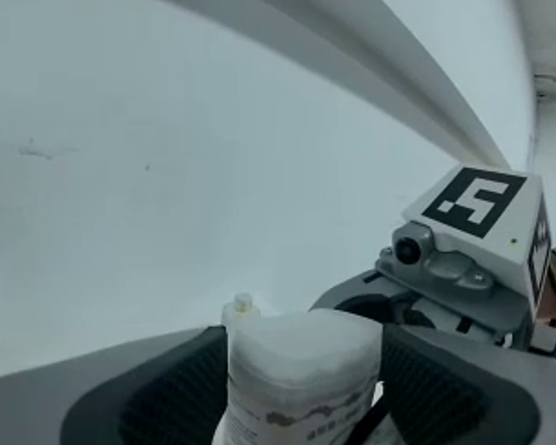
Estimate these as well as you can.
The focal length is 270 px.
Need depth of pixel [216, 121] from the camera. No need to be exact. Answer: approximately 48 cm
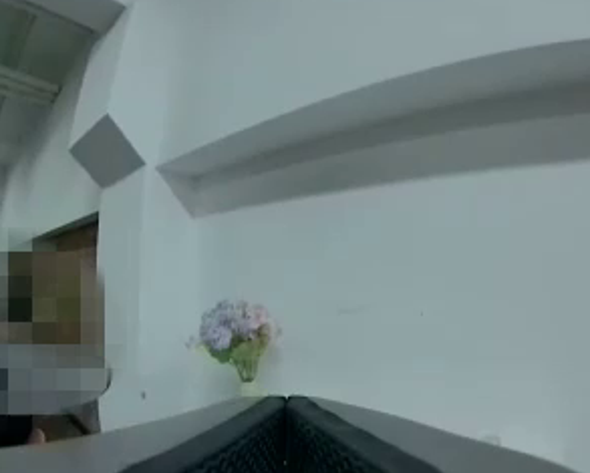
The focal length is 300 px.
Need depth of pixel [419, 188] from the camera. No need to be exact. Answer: approximately 63 cm
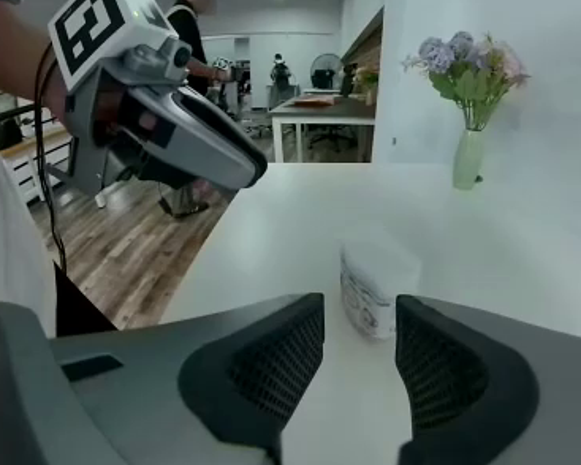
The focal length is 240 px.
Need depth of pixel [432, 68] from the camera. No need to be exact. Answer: approximately 27 cm
